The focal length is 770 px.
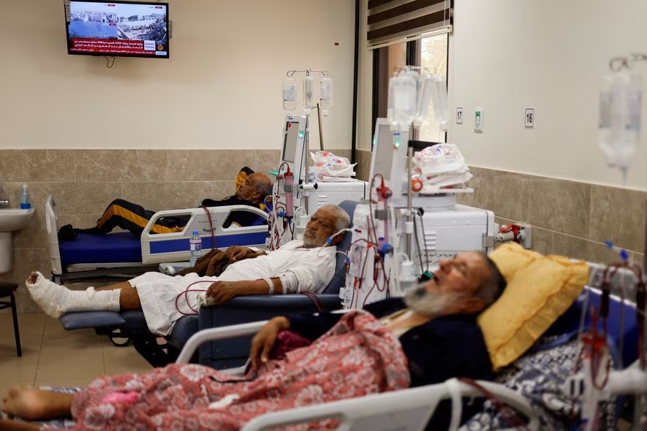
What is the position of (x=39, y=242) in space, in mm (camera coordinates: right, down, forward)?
(-2199, 212, 5931)

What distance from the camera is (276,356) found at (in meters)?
2.63

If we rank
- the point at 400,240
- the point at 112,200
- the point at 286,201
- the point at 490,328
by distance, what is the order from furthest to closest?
1. the point at 112,200
2. the point at 286,201
3. the point at 400,240
4. the point at 490,328

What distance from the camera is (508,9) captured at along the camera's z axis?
4274 mm

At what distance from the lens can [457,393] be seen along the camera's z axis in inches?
81.3

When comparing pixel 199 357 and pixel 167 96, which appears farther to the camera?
pixel 167 96

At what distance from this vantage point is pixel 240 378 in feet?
8.40

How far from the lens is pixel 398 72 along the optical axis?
10.4 ft

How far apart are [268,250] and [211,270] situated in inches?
15.5

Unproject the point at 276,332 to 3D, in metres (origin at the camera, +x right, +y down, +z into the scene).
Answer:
(-0.16, 0.40, 2.62)

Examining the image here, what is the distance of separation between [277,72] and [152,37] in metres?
1.07

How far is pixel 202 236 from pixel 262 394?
116 inches

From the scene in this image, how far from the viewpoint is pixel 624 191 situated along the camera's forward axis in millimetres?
3365

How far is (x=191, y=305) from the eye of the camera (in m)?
3.83

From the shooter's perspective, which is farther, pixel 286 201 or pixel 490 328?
pixel 286 201

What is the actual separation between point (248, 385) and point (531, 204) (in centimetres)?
218

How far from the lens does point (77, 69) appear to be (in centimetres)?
590

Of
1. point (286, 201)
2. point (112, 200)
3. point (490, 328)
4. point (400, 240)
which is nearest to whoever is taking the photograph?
point (490, 328)

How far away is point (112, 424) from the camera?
223 centimetres

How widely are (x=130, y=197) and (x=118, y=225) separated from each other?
74 centimetres

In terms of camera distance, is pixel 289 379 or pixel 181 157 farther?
pixel 181 157

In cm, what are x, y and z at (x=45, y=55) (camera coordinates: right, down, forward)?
(-211, -121, 582)

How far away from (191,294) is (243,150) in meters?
2.61
